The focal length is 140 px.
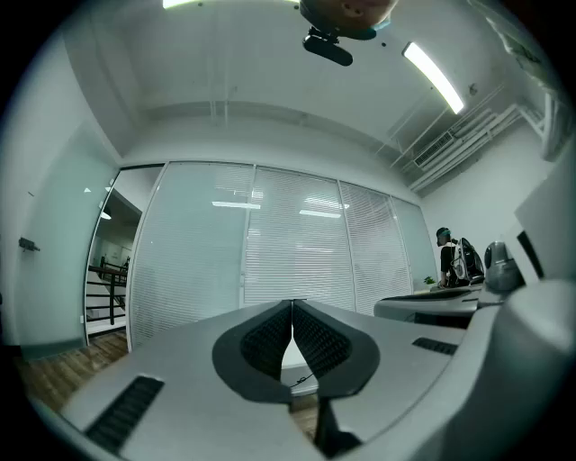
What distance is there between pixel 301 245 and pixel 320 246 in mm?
221

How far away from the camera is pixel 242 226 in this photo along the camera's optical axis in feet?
4.188

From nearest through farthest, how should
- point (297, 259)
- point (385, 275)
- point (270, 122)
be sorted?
point (297, 259), point (385, 275), point (270, 122)

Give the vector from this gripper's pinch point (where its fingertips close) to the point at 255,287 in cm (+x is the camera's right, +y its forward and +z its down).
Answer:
(-30.7, 101.1, 45.2)

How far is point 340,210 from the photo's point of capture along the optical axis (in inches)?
65.14

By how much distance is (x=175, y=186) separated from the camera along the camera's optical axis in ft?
4.060

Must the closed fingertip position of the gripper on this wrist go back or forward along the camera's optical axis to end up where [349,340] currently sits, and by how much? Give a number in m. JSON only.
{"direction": "back", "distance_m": 0.057}

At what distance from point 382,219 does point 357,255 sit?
835 millimetres

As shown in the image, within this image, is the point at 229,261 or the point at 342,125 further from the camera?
the point at 342,125

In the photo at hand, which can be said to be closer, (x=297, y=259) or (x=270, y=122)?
(x=297, y=259)

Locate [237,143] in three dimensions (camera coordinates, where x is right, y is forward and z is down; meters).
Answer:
(-0.736, 1.665, -1.225)

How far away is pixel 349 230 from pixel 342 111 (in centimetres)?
202.4

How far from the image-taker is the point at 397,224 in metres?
1.903

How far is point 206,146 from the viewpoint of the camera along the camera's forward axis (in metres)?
1.535

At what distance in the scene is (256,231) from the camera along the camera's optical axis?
129.9 cm

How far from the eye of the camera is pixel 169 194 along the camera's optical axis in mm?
1194

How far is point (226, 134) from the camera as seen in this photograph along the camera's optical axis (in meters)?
1.689

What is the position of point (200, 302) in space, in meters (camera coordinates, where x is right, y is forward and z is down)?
(-0.753, 0.951, 0.618)

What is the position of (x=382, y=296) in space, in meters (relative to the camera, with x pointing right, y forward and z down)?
(1.146, 1.377, 0.817)

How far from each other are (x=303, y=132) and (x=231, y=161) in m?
1.458

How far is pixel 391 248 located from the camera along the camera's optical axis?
5.512 feet

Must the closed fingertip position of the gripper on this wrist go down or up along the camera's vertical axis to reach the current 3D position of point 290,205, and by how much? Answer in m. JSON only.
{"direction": "up", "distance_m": 0.325}

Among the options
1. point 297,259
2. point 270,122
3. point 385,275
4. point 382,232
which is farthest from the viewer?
point 270,122

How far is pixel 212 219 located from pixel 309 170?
1.330 meters

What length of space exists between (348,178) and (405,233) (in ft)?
4.428

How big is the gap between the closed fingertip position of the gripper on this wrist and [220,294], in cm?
119.3

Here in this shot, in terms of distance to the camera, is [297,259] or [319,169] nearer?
[297,259]
